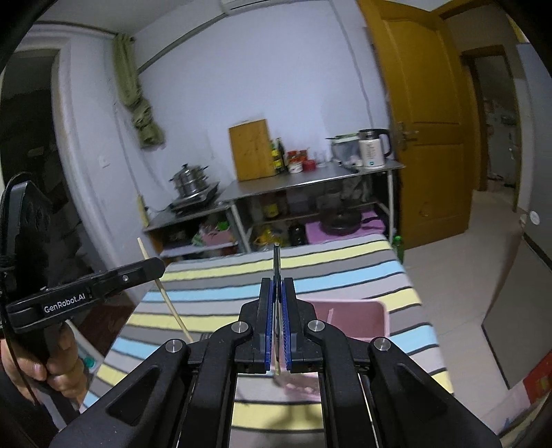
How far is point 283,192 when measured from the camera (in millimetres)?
1601

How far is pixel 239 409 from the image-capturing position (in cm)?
25.1

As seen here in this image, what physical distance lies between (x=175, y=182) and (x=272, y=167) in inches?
28.44

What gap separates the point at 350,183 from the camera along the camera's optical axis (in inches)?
58.38

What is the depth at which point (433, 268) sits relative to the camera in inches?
47.82

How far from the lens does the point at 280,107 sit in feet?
4.596

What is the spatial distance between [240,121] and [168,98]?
697mm

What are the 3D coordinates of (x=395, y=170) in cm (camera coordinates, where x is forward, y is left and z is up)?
(125.6, -84.1, 42.0)

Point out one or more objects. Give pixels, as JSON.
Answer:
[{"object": "thin dark metal utensil", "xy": [276, 262]}]

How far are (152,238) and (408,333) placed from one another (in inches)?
65.29

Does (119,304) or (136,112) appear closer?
(136,112)

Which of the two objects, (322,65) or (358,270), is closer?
(358,270)

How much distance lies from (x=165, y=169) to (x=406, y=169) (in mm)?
1920

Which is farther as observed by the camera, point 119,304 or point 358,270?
point 119,304

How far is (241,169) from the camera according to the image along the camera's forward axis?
5.244 ft

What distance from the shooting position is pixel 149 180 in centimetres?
150.9

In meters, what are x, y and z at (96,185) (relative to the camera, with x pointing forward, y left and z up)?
(0.977, 1.135, 0.288)

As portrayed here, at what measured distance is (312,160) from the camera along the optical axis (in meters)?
1.493
